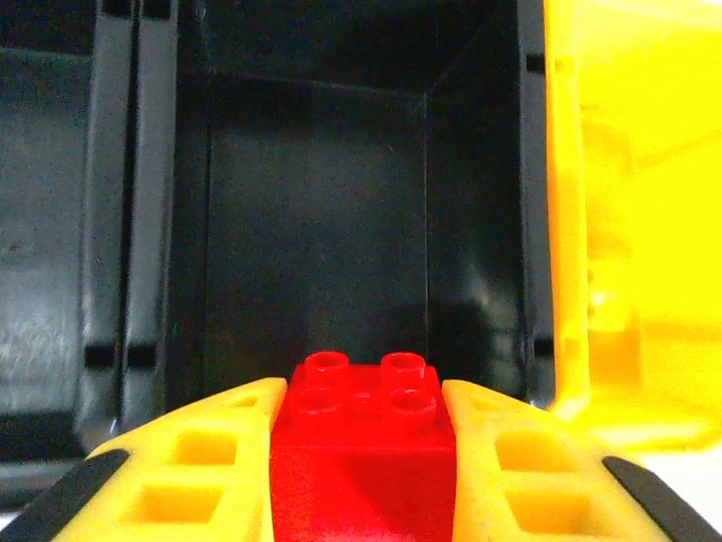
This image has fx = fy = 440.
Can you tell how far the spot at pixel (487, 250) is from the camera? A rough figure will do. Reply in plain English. The distance from the camera to the spot at pixel (487, 250) is 15 centimeters.
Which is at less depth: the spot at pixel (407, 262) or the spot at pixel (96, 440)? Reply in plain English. Between the spot at pixel (407, 262) and the spot at pixel (96, 440), the one closer to the camera is the spot at pixel (96, 440).
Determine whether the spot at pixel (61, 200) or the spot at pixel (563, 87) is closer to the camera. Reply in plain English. Between the spot at pixel (61, 200) and the spot at pixel (563, 87), the one that comes first in depth is the spot at pixel (563, 87).
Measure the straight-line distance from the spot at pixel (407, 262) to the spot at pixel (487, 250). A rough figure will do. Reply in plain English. Measured in 3D, the distance from the spot at pixel (407, 262) to the spot at pixel (487, 250) is 5 centimeters.
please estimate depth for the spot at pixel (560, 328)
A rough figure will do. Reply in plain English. From where the picture was taken, the spot at pixel (560, 328) is about 13 centimeters away.
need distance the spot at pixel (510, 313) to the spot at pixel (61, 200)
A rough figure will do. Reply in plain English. Measured point to point, the spot at pixel (510, 313) and the spot at pixel (61, 200) are 17 centimeters apart.
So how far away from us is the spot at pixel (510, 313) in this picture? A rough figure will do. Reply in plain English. Along the camera's viewing axis, the spot at pixel (510, 313) is 14 centimeters out.
